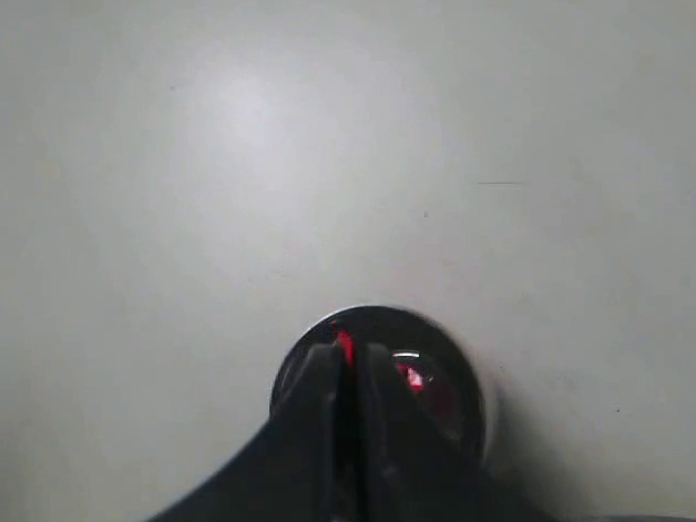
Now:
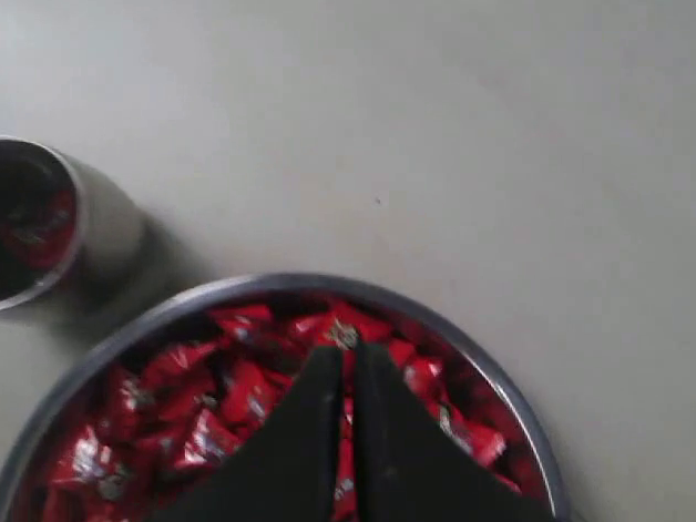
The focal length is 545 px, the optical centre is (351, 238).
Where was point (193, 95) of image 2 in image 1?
[551, 235]
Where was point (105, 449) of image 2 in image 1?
out of view
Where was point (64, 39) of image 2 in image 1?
[408, 161]
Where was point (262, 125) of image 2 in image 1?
[641, 282]
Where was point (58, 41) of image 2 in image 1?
[401, 163]
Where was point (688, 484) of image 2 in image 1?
out of view
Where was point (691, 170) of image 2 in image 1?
out of view
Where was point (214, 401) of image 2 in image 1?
out of view
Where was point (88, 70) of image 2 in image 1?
[430, 197]
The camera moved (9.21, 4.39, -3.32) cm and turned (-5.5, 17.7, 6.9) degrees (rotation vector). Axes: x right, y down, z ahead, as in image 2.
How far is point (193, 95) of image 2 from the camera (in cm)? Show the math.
Match in image 1: (551, 235)
Lens distortion: small
Without the rotation = (551, 235) rotated by (5.5, -17.7, -6.9) degrees = (371, 171)
Shift in x = 371 - 193 = 178 px
Pixels from centre = 371 - 351 = 20 px
Depth = (focal length * move right - pixels from centre * move ahead) / shift = (545 * 9.21 - 20 * (-3.32)) / 178 = (5019.45 - (-66.4)) / 178 = 5085.85 / 178 = 28.6 cm
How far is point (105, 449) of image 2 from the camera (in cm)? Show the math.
Match in image 1: out of view, so can't triangulate
Depth ~ 21.5 cm
